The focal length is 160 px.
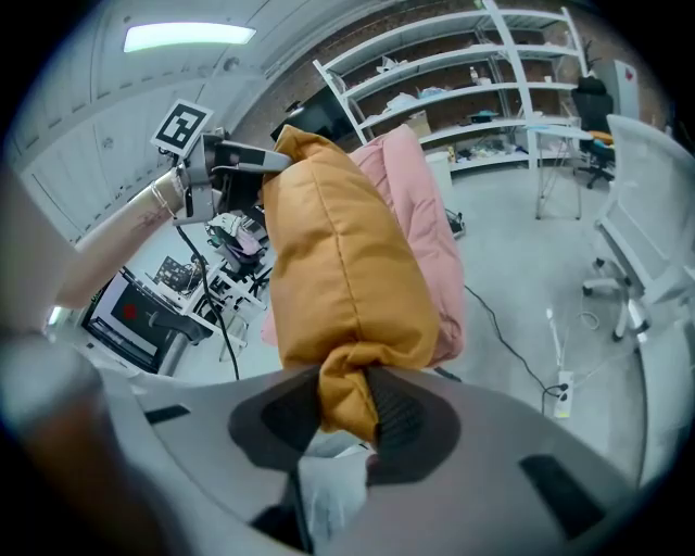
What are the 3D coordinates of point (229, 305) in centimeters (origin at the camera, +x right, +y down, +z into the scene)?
(-204.4, 41.2, 240.3)

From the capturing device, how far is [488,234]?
1.001m

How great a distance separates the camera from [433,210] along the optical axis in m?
0.391

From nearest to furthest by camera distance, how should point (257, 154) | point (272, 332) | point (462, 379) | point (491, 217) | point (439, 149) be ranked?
point (257, 154)
point (272, 332)
point (462, 379)
point (491, 217)
point (439, 149)

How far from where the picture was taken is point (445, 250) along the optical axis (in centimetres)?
35.6

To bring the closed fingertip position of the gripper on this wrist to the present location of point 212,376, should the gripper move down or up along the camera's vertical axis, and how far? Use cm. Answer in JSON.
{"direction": "down", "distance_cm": 118.9}

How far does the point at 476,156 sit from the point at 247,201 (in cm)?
255.5

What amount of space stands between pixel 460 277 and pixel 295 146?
38.2 centimetres

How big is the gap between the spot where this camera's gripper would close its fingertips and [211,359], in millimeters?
2892

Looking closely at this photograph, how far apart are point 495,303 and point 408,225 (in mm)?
700

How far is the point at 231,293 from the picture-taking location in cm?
289.1

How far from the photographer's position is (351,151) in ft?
7.429

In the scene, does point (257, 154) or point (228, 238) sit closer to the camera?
point (257, 154)

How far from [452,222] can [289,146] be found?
134.9 centimetres

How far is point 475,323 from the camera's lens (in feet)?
2.390

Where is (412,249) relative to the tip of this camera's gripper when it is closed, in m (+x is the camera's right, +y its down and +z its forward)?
(0.181, -0.144, 0.337)

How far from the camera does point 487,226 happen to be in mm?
1046

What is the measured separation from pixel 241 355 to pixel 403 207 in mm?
2037

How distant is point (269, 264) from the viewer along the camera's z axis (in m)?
2.776

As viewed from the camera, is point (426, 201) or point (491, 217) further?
point (491, 217)

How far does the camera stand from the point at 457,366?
0.651m

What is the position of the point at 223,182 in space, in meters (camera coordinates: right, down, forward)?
(-0.183, -0.142, 0.180)

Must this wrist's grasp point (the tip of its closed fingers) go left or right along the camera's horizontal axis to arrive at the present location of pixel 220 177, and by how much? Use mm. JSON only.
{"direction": "left", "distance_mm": 174}

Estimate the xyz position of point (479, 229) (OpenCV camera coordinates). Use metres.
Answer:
(1.016, -0.408, 1.071)

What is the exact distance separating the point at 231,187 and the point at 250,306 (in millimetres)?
2378

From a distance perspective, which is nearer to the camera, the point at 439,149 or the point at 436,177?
the point at 436,177

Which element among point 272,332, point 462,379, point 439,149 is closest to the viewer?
point 272,332
